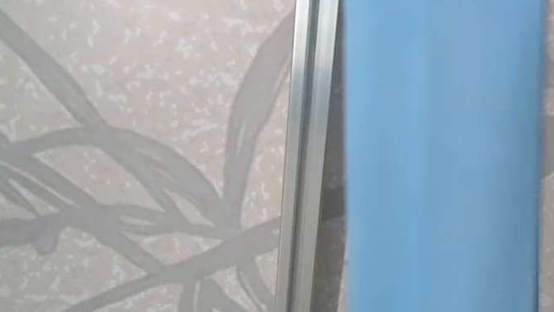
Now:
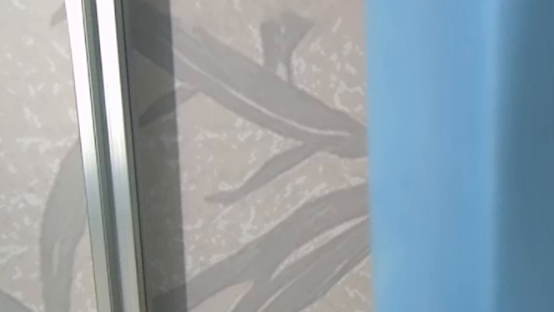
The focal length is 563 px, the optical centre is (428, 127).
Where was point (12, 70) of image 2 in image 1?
out of view
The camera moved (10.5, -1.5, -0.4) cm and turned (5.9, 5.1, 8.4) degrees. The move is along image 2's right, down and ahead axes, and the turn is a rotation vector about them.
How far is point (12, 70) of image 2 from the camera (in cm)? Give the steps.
Match in image 1: out of view, so can't triangulate
Estimated depth ≈ 40.0 cm
